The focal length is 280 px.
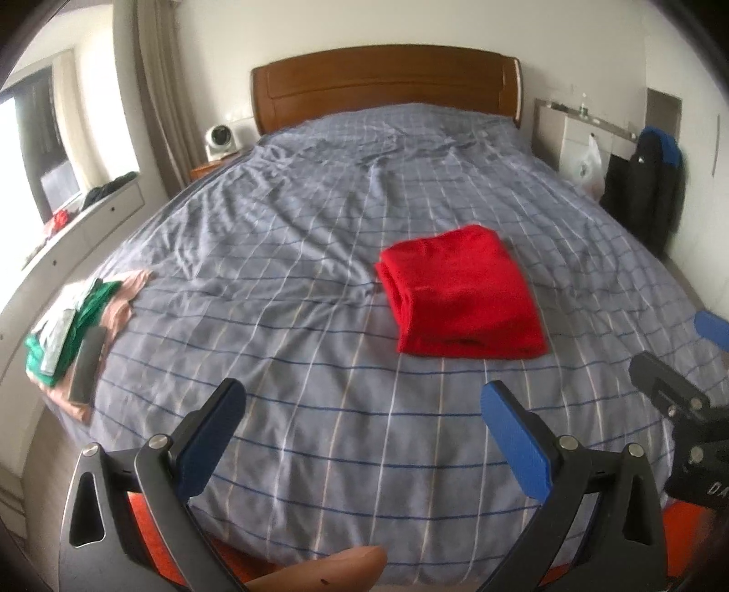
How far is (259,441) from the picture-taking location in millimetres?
249

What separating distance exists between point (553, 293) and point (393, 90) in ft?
5.440

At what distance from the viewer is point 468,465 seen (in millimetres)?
219

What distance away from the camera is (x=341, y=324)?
0.360 meters

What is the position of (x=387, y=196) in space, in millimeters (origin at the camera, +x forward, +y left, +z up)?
(646, -61, 256)

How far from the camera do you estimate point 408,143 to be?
1.111 m

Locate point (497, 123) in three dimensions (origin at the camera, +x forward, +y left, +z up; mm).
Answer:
(1237, -773, 1020)

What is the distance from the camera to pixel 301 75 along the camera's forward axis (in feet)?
4.499

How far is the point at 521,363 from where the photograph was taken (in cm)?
28.5

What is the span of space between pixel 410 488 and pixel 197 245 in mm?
624

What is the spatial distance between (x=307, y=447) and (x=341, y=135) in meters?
1.405

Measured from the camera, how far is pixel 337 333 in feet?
1.141

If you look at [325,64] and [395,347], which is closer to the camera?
[395,347]

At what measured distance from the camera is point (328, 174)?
0.815 metres

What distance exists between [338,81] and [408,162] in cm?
109.4

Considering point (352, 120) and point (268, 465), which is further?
point (352, 120)

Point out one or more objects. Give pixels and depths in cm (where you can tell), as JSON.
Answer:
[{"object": "person", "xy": [340, 567]}, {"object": "grey-blue checked bedcover", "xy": [296, 283], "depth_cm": 42.8}, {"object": "red folded garment", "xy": [463, 296], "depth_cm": 32.5}]

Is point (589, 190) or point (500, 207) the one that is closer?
point (500, 207)
